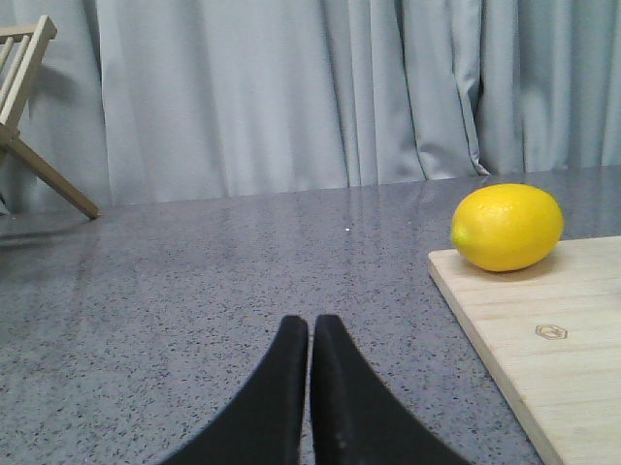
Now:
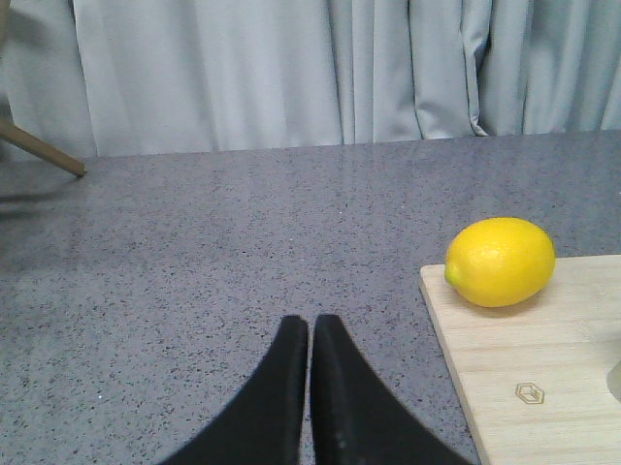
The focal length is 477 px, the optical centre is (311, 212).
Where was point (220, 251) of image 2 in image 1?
[226, 260]
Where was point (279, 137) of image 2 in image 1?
[287, 181]
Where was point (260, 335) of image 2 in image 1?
[264, 315]
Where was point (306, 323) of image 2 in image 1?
on the gripper
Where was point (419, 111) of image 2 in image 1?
[421, 154]
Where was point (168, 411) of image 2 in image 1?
[163, 374]
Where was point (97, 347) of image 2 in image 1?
[94, 331]
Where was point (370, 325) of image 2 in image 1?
[378, 303]
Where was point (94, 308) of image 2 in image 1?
[95, 304]
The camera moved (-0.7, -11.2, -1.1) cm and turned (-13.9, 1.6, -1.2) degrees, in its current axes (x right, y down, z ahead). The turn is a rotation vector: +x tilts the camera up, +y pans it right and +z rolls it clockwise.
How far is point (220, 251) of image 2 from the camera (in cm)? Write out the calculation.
Same point in image 1: (226, 260)
Lens distortion: small
With the camera's turn undone = (226, 260) rotated by (13.9, -1.6, 1.2) degrees = (212, 142)
Shift in y = 142 - 251 = -109 px
Pixels from centre = 142 - 212 = -70 px
Depth = (focal length * move down - pixels from centre * move ahead) / shift = (477 * (-11.2) - (-70) * (-1.1)) / (-109) = (-5342.4 - 77) / (-109) = -5419.4 / (-109) = 49.7 cm
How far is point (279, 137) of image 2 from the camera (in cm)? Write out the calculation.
Same point in image 1: (287, 181)
Lens distortion: small
With the camera's turn undone = (287, 181) rotated by (13.9, -1.6, 1.2) degrees = (274, 60)
Shift in y = 60 - 137 = -77 px
Pixels from centre = 60 - 212 = -152 px
Depth = (focal length * move down - pixels from centre * move ahead) / shift = (477 * (-11.2) - (-152) * (-1.1)) / (-77) = (-5342.4 - 167.2) / (-77) = -5509.6 / (-77) = 71.6 cm
